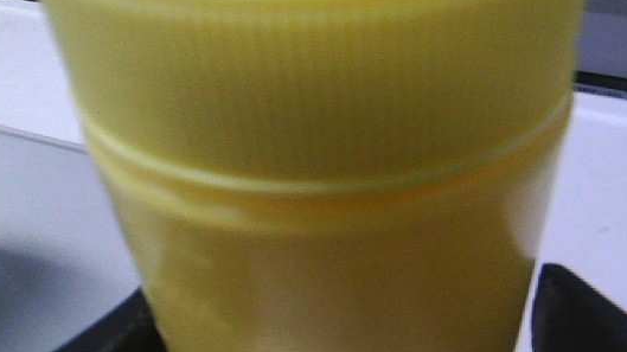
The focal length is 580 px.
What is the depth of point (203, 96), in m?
0.065
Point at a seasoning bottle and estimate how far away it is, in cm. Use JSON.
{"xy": [331, 117], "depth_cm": 6.6}
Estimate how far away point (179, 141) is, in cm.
7.0
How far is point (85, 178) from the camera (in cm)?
22.4
